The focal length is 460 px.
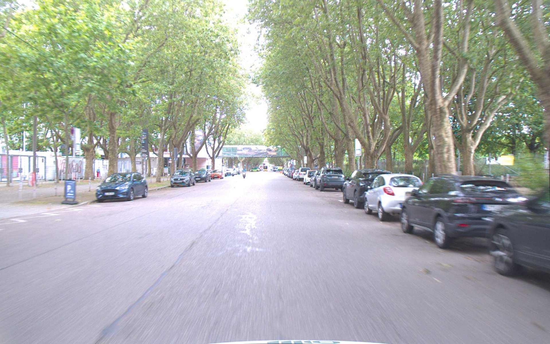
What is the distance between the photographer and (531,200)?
6469mm

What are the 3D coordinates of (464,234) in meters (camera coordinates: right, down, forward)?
(3.70, 1.23, 9.23)

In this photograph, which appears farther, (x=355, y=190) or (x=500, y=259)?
(x=355, y=190)

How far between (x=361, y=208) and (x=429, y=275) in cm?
1282

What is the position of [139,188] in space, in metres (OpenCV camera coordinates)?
(-7.77, 1.04, 25.74)

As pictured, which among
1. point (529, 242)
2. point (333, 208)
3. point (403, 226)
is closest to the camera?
point (529, 242)

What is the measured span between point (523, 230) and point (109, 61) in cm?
2244

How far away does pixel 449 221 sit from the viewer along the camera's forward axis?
9.51 metres

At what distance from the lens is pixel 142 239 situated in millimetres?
10395

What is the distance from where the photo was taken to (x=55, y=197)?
25.4 metres

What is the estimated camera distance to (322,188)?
33.4m

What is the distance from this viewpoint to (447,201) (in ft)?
32.0

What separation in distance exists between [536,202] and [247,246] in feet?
17.5

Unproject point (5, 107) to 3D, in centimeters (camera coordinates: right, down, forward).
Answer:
(-2036, -436, 3442)

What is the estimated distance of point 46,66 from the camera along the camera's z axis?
24878 millimetres

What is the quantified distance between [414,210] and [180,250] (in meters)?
6.06

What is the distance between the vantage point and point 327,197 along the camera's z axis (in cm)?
2685

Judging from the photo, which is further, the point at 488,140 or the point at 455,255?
the point at 488,140

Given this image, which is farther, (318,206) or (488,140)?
(488,140)

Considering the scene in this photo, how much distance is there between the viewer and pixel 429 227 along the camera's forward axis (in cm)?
1077

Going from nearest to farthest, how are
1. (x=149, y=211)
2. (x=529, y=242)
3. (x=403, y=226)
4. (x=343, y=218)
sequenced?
1. (x=529, y=242)
2. (x=403, y=226)
3. (x=343, y=218)
4. (x=149, y=211)

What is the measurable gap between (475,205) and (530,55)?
464 centimetres

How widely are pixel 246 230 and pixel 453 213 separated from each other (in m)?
5.10
